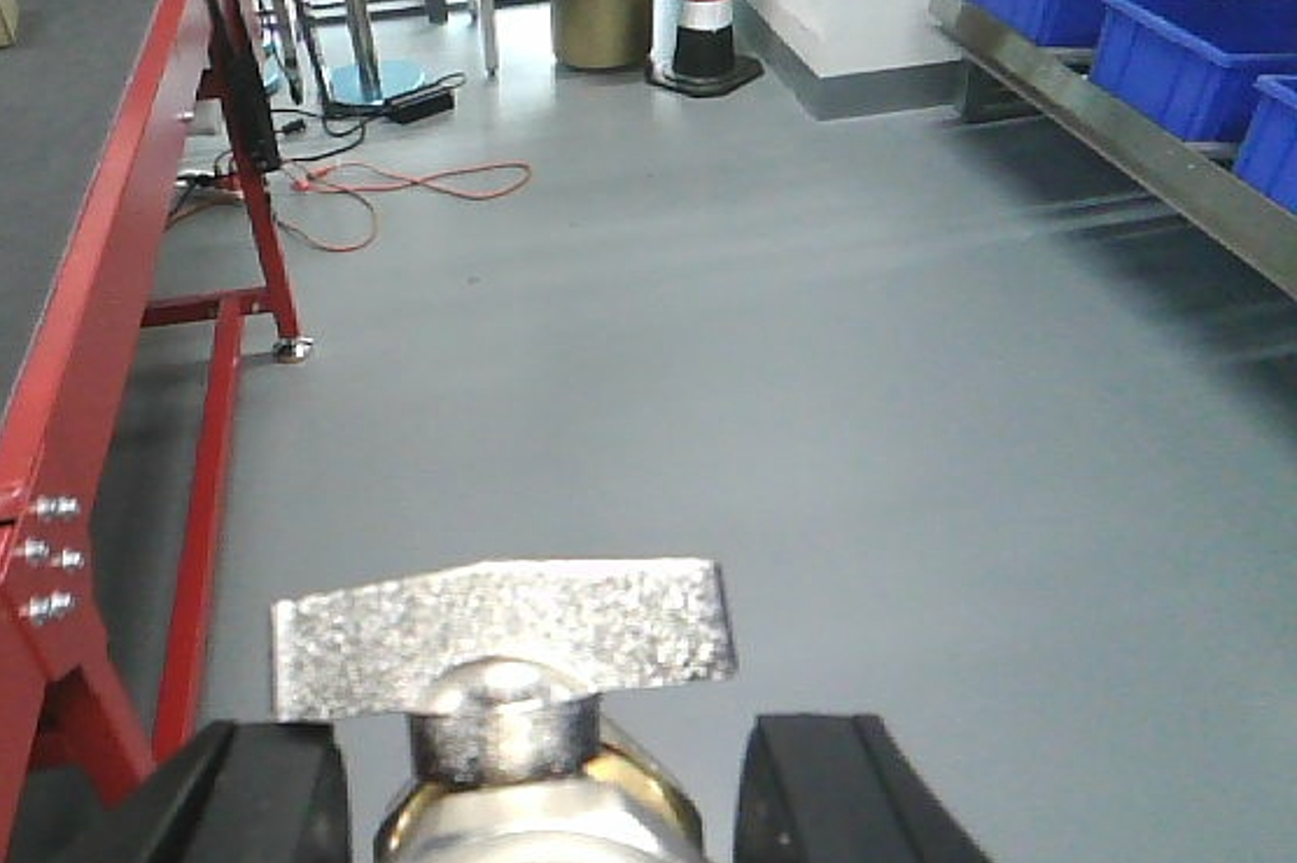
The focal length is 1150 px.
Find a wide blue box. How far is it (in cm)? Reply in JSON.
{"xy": [1267, 152], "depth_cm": 175.4}
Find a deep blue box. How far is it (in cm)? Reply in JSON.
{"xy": [1186, 52], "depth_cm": 195.1}
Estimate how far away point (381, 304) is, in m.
2.408
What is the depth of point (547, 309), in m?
2.345
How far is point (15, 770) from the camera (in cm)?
62.7
